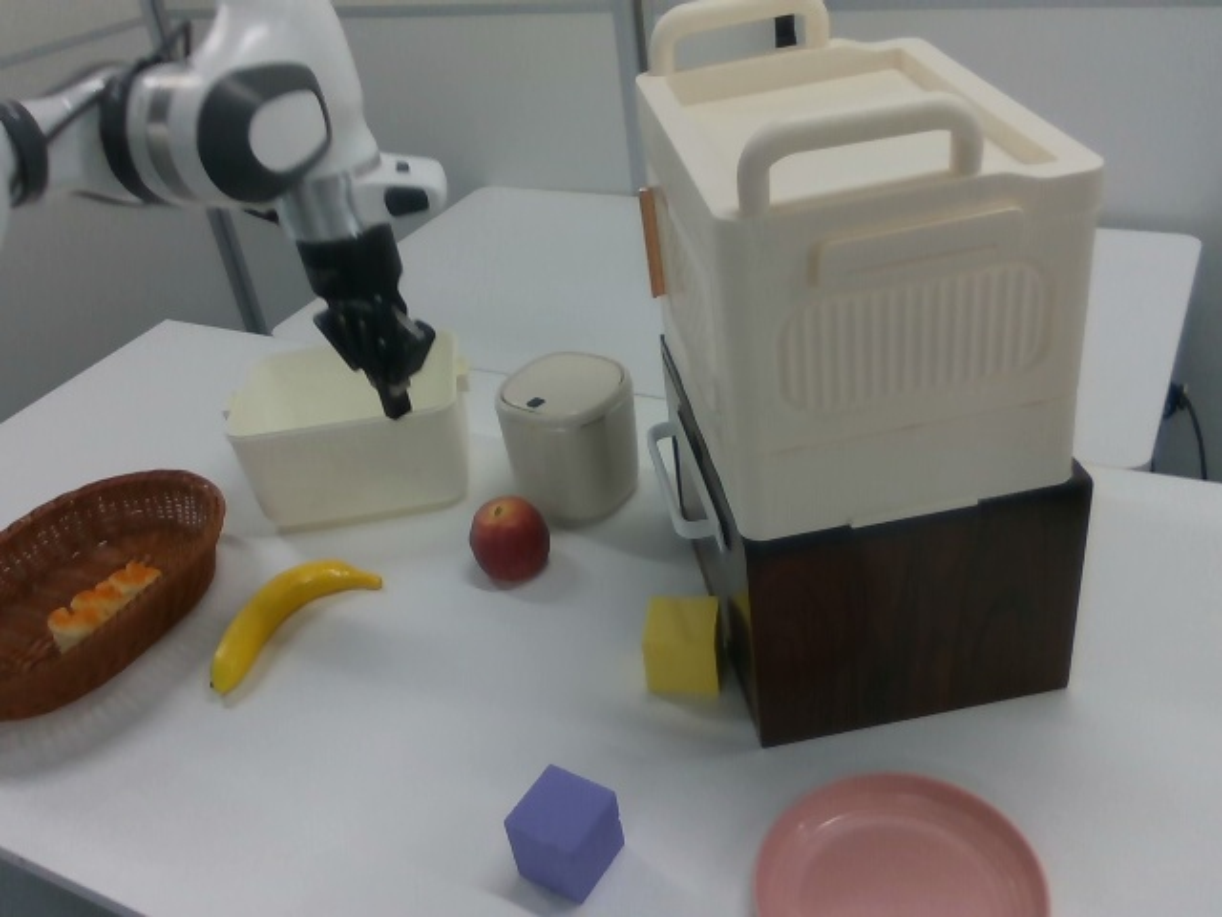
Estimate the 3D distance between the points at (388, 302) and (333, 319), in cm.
9.0
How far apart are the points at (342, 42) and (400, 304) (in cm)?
20.2
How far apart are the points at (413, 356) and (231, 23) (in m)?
0.277
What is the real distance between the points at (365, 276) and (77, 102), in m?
0.229
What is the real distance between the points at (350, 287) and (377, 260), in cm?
2.9
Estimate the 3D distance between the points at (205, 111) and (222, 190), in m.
0.050
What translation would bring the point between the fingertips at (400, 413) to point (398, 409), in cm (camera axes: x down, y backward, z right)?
-0.3, 1.5, 0.1
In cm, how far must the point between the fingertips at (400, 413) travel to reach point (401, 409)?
1.9
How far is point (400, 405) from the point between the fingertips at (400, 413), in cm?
2.1
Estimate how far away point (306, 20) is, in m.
0.795
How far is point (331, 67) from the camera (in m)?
0.817
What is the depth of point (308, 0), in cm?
79.5
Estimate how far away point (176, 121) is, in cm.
74.2
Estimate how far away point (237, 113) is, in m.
0.741
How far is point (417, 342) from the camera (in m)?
0.921
